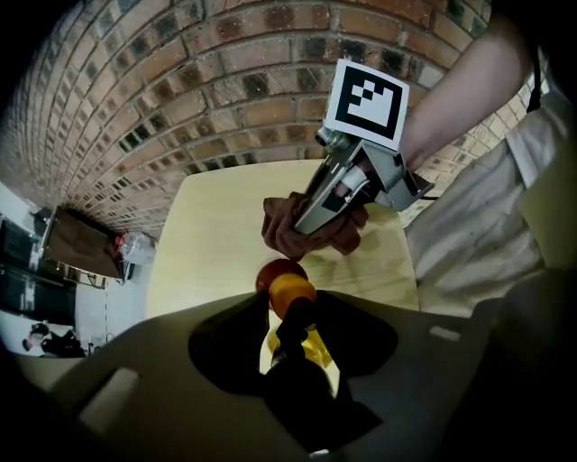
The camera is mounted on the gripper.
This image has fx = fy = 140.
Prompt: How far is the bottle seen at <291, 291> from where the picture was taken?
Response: 8.8 centimeters.

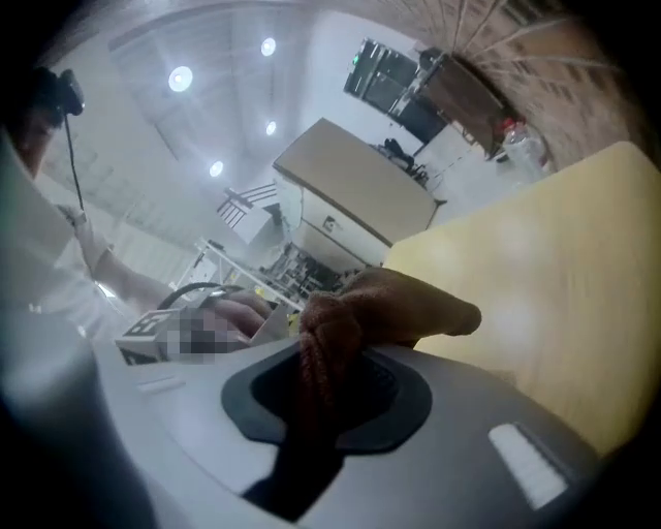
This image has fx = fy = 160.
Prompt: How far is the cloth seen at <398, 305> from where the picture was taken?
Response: 10.1 centimeters.

